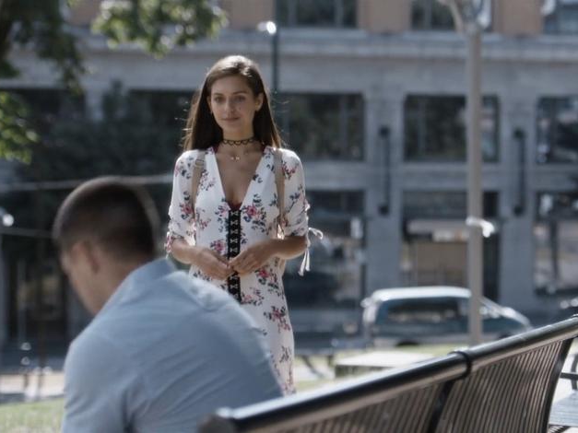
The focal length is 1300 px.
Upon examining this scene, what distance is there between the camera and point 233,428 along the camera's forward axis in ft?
6.97

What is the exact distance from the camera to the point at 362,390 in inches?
106

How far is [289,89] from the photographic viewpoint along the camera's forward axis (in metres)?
43.3

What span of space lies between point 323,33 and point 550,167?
9306 millimetres

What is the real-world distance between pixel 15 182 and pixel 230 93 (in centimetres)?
3793

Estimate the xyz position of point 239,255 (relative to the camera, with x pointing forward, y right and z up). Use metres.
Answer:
(4.70, -0.18, -0.14)

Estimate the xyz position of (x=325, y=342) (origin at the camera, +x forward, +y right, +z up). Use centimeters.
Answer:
(3533, 101, -343)

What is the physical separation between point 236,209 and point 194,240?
0.84 feet

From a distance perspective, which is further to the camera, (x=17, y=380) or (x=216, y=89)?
(x=17, y=380)

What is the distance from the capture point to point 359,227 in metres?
43.8

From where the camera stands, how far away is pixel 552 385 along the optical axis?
17.0 ft

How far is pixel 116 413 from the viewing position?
2.58 m

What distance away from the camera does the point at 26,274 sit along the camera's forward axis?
42.3m

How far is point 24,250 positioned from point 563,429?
36572 mm

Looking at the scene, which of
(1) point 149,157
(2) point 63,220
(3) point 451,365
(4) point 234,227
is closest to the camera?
(2) point 63,220

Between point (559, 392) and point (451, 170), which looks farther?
point (451, 170)

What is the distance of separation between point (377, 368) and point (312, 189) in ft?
102

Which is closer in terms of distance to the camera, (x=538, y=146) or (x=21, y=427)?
(x=21, y=427)

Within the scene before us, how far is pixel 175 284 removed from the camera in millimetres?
2715

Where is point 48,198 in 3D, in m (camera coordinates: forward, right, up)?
(40.38, -7.44, 0.56)

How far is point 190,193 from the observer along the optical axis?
197 inches

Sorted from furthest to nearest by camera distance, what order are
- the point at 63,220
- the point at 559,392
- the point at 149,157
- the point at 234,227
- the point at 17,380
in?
the point at 149,157 → the point at 17,380 → the point at 559,392 → the point at 234,227 → the point at 63,220

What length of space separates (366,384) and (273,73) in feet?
122
